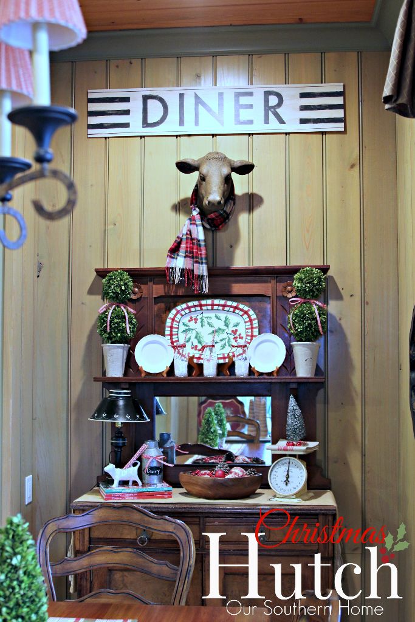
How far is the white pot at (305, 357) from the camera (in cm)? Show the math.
Edges: (305, 342), (305, 377)
Physical span: about 16.1 cm
Apparent span = 377 - 342 = 35 px
Focal length: about 670 px
Depth = focal length * physical span / apparent span = 670 * 16.1 / 35 = 308.2 cm
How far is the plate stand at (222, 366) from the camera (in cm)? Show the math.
Edges: (188, 363), (232, 363)
Physical span: about 21.1 cm
Apparent span = 232 - 188 = 44 px
Depth = focal length * physical span / apparent span = 670 * 21.1 / 44 = 321.3 cm
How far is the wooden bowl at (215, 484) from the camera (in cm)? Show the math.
Edges: (181, 485), (260, 487)
Physical span: about 34.0 cm
Apparent span = sqrt((260 - 181)^2 + (487 - 485)^2) = 79 px
Depth = focal length * physical span / apparent span = 670 * 34.0 / 79 = 288.4 cm
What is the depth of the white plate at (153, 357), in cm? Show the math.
Edges: (153, 334), (153, 374)
Physical span: about 19.0 cm
Apparent span = 374 - 334 = 40 px
Depth = focal length * physical span / apparent span = 670 * 19.0 / 40 = 318.2 cm
